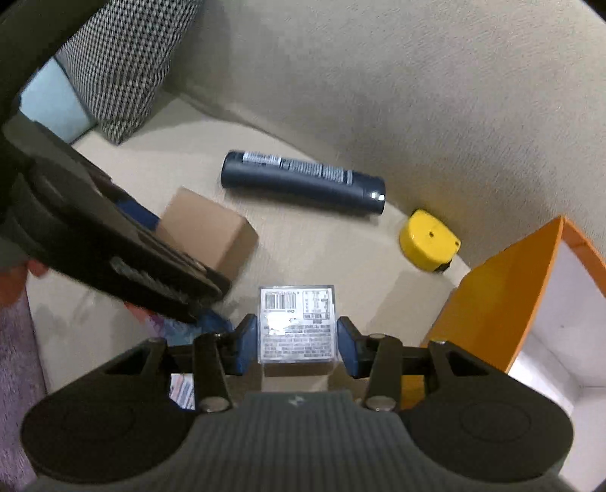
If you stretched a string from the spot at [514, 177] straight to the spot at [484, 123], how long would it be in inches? 1.7
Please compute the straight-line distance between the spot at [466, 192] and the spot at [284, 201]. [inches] 5.7
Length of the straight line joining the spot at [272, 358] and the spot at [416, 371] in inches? 2.6
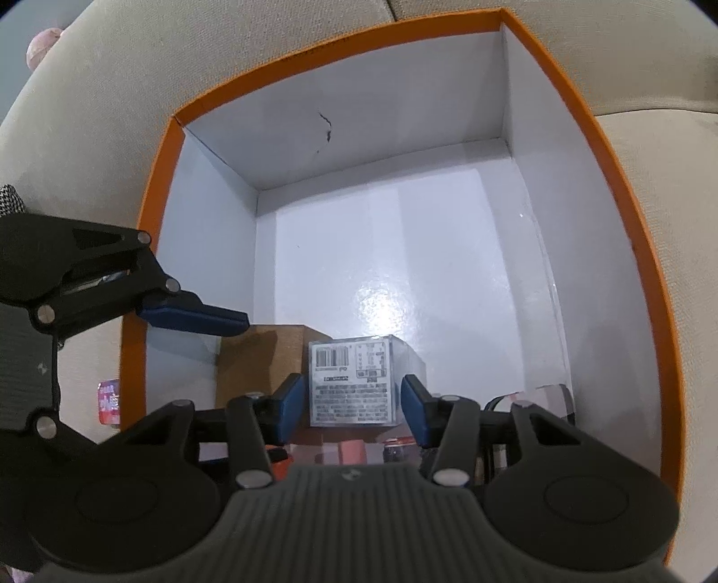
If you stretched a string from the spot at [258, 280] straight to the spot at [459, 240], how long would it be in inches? 5.3
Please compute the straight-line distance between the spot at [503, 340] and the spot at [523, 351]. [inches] 0.5
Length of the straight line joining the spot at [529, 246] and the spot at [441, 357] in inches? 3.2
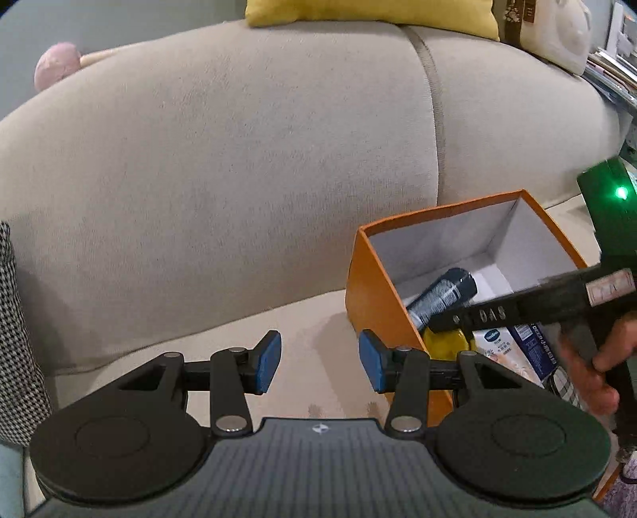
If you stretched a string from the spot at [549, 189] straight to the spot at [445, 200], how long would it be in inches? 11.1
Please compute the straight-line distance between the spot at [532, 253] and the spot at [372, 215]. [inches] 7.8
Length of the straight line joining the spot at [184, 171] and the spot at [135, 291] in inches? 5.0
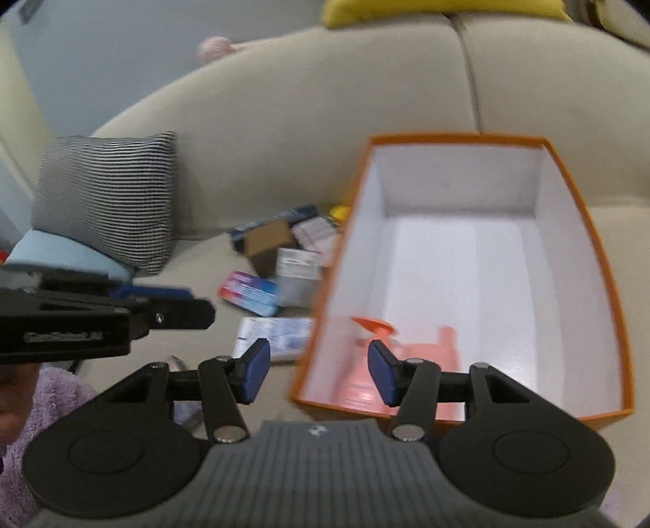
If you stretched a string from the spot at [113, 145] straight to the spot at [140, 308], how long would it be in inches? 16.9
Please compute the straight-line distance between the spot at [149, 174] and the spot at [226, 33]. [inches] 13.0
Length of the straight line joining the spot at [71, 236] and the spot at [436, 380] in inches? 26.5
